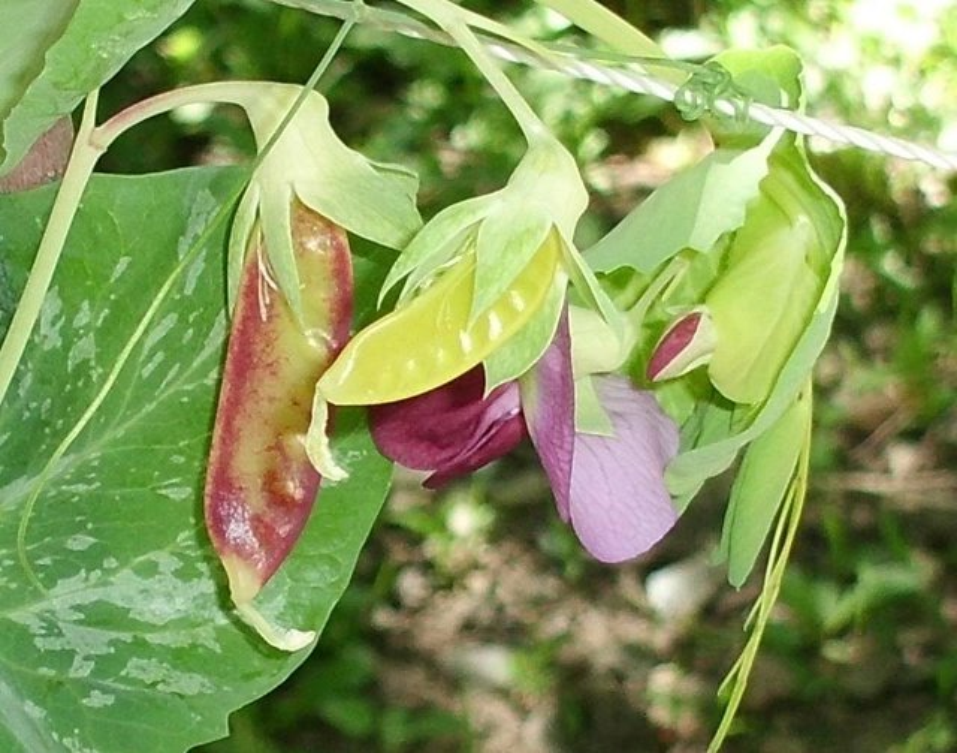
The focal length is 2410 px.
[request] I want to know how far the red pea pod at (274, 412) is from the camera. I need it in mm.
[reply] 245
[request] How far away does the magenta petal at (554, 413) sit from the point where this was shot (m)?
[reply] 0.235
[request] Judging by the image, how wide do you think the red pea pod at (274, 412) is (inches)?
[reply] 0.4
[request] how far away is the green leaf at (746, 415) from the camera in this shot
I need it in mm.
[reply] 247
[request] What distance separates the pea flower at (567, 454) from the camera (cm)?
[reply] 23.5
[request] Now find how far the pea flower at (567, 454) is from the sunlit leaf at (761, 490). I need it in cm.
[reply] 2.7
